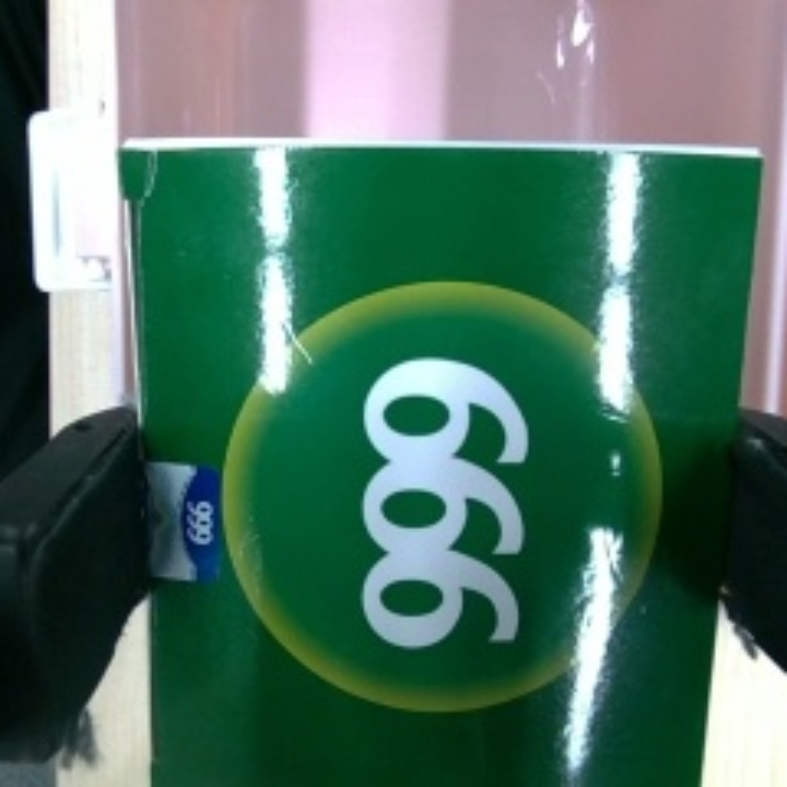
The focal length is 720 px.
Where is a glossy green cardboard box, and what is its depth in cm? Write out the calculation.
Position in the image: (444, 316)
Edges: (185, 464), (726, 464)
Span in the image = 726 - 185 = 541 px
Actual span: about 6.5 cm
Depth = focal length * actual span / span in the image = 720 * 6.5 / 541 = 8.7 cm
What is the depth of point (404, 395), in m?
0.08
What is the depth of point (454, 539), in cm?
8.5
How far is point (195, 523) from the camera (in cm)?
8.7
